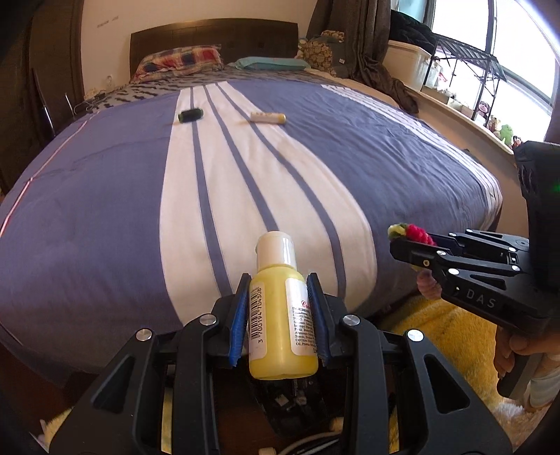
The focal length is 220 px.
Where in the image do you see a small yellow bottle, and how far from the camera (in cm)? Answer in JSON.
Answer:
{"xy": [280, 315], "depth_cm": 8.5}

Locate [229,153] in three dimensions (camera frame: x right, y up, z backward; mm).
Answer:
(-72, 100, -281)

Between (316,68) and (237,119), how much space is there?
155.7 cm

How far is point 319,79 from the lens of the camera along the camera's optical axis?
111.3 cm

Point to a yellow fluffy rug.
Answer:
(455, 336)

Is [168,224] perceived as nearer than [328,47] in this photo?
Yes

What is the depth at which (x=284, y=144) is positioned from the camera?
0.30m

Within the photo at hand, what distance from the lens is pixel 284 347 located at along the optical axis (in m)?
0.07

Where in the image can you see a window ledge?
(453, 113)

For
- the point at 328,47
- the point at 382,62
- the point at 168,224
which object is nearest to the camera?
the point at 168,224

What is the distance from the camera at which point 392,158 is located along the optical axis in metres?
0.31

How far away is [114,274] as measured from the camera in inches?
5.65

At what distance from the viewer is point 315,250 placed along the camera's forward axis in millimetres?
190

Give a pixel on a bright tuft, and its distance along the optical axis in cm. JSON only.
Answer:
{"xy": [411, 235], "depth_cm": 15.4}

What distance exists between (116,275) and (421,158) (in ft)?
1.69

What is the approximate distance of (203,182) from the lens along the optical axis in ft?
0.75

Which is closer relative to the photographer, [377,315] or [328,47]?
[377,315]

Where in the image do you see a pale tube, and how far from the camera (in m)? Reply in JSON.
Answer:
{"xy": [268, 117], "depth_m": 0.369}

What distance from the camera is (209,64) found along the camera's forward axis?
1110mm

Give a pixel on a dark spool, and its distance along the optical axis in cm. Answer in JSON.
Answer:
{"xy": [190, 116], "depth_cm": 38.3}

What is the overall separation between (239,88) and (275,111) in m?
0.34

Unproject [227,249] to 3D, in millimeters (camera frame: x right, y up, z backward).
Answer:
(-44, -19, -173)

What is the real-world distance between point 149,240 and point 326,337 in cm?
16.8
